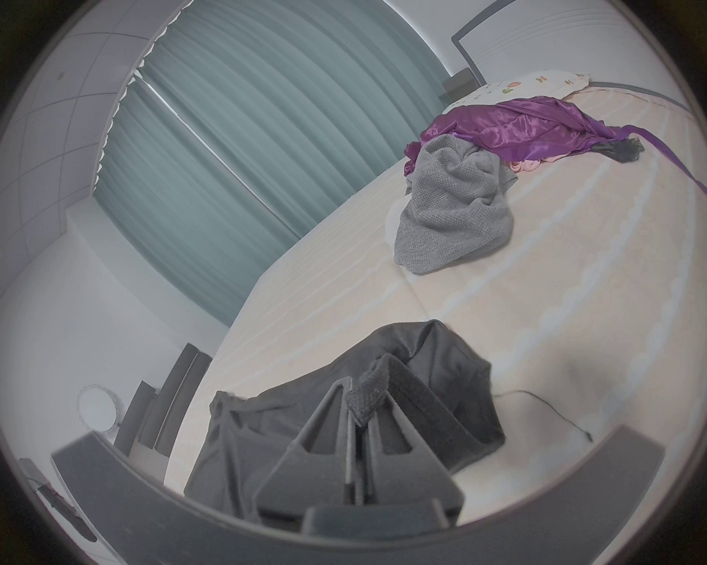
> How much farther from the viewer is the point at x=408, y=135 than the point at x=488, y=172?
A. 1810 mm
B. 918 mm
B. 918 mm
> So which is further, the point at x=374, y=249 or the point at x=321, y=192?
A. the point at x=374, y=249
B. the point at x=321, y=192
B. the point at x=321, y=192
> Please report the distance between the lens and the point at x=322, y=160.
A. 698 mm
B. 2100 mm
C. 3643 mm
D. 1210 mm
D. 1210 mm
